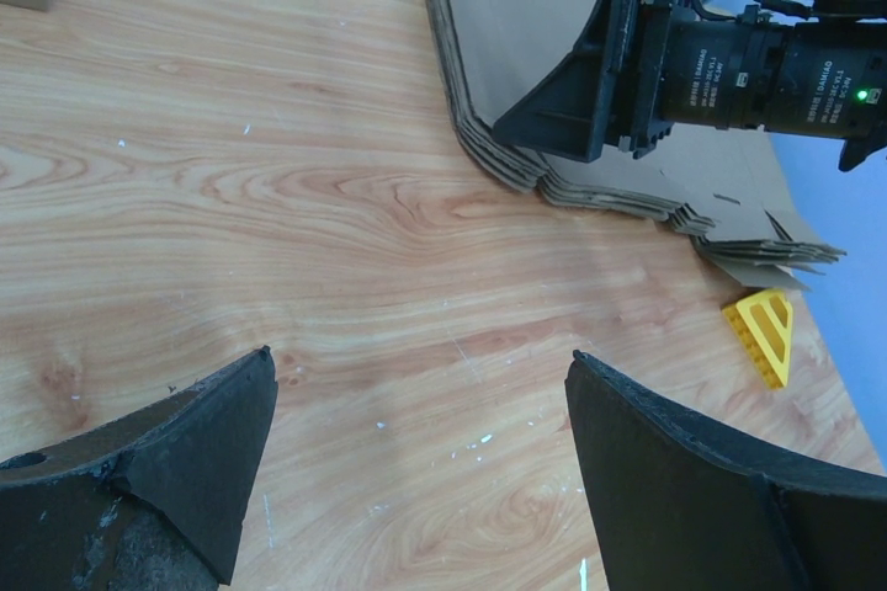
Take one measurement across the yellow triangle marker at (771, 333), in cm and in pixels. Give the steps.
Real size ≈ 8.0 cm
Edges: (749, 296), (789, 362)
Apparent size = √((789 - 749)² + (362 - 296)²) = 77 px
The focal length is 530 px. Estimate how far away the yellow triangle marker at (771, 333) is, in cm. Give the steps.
Depth = focal length · real size / apparent size = 530 · 8.0 / 77 = 55.1 cm
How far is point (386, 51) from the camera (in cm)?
37.6
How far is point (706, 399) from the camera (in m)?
0.460
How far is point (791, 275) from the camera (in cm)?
65.5
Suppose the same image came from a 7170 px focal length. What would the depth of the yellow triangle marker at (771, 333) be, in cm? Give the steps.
Depth = focal length · real size / apparent size = 7170 · 8.0 / 77 = 744.9 cm
